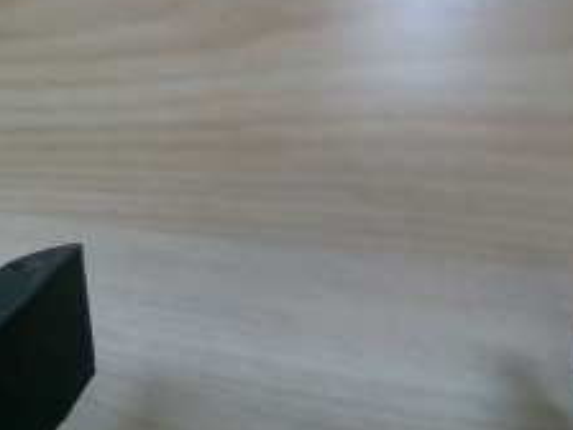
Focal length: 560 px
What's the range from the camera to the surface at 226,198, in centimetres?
13.5
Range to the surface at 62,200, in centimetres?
13.6
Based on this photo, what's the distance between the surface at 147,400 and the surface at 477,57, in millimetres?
125
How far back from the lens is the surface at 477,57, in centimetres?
15.8
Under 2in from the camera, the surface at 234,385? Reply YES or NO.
NO
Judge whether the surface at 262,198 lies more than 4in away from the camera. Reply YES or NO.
YES
